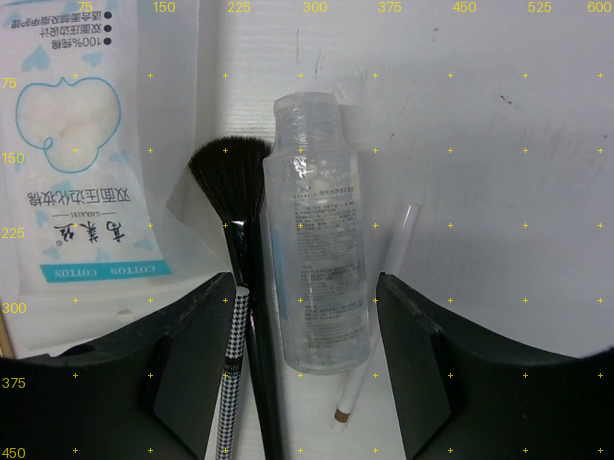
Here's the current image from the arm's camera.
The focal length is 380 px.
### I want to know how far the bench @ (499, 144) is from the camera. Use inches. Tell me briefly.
The depth at the bench @ (499, 144) is 6.8 inches.

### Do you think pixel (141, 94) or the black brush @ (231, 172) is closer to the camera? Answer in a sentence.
The nearer to the camera, of pixel (141, 94) and the black brush @ (231, 172), is pixel (141, 94).

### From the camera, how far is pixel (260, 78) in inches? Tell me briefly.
Pixel (260, 78) sits 7.1 inches from the camera.

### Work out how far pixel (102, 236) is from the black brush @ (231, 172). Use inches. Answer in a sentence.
Taking depth into account, pixel (102, 236) and the black brush @ (231, 172) are 2.4 inches apart.

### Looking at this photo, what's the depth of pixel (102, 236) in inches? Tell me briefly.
Along the camera's viewing axis, pixel (102, 236) is 6.3 inches out.

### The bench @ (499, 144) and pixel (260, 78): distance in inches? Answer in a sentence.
The estimated distance from pixel (260, 78) to the bench @ (499, 144) is 4.6 inches.

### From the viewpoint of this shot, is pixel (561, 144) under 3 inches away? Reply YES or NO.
NO

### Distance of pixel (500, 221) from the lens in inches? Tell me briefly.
Looking through the camera, pixel (500, 221) is about 7.0 inches away.

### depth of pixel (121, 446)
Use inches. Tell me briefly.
The distance between the lens and pixel (121, 446) is 2.6 inches.

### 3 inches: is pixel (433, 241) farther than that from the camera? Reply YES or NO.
YES

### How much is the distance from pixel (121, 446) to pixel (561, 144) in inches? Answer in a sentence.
A straight line from pixel (121, 446) to pixel (561, 144) would be 7.8 inches long.

